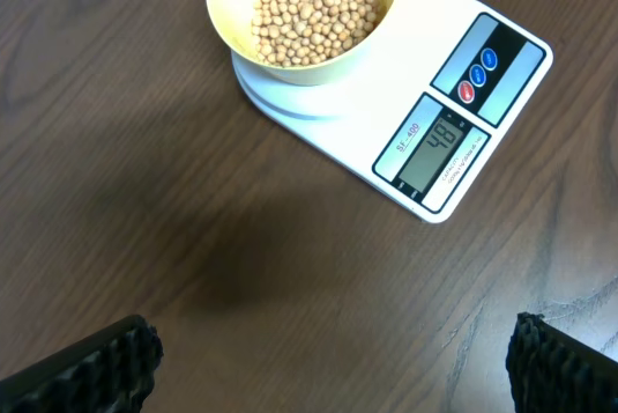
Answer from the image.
Distance the end effector must still advance to draw level with the scale at (409, 120) in inches? Answer: 7.4 inches
My fingers need to get to the bowl at (319, 71). Left or right, up or down, forward or back, by how much each in inches? Answer: left: 0.4 inches, then up: 1.9 inches, then forward: 6.3 inches
does the gripper need to shift right to line up with the scale at (409, 120)
Answer yes or no. Answer: yes
